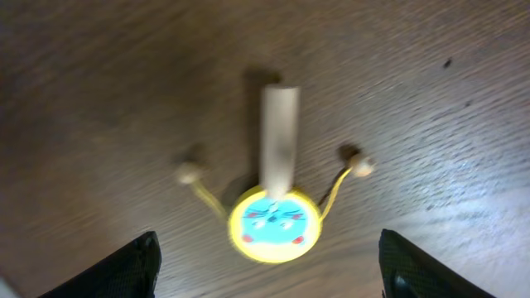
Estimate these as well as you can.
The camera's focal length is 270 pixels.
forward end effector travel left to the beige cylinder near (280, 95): 5.5cm
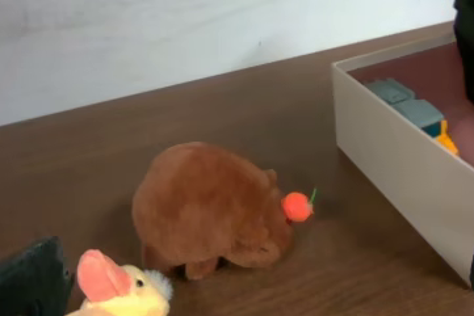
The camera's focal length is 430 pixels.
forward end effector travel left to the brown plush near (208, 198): 15.7cm
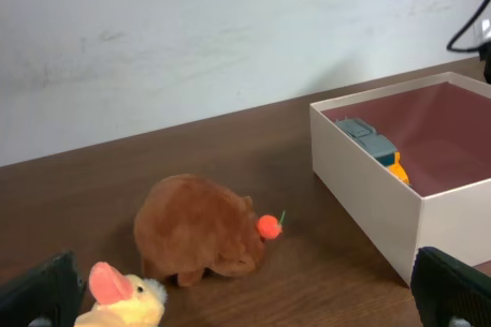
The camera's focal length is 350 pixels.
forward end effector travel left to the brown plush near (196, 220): 15.6cm
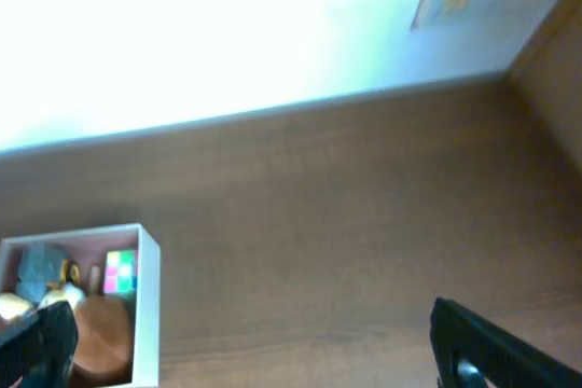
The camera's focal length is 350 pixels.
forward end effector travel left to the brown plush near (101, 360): 20.9cm
